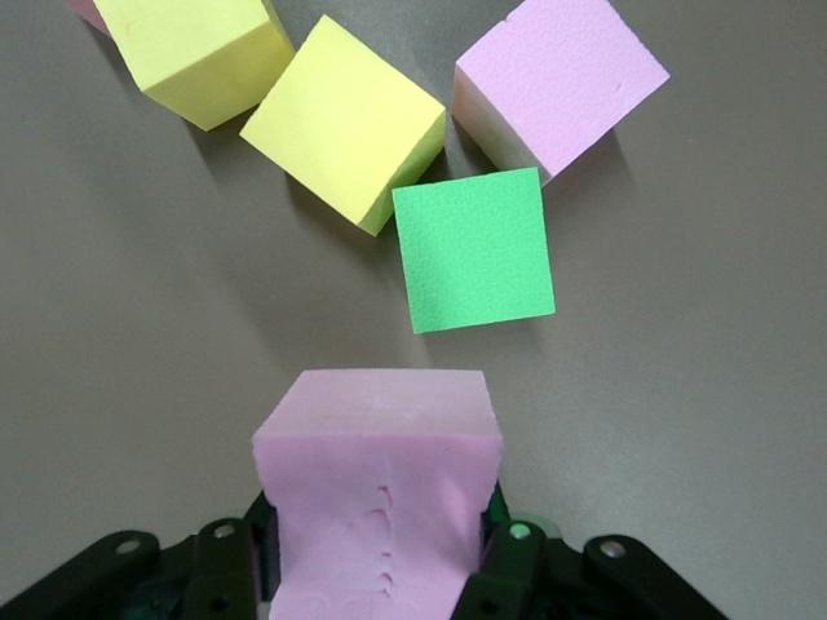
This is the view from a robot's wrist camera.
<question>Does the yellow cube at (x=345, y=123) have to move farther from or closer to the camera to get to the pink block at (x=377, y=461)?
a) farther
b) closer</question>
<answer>b</answer>
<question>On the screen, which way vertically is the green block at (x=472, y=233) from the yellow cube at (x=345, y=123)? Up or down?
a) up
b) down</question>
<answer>b</answer>
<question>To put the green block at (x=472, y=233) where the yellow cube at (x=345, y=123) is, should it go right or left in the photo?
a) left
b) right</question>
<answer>a</answer>
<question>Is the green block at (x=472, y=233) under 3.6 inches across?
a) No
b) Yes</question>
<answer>b</answer>
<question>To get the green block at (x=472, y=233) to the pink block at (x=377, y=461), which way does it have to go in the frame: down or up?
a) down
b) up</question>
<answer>a</answer>
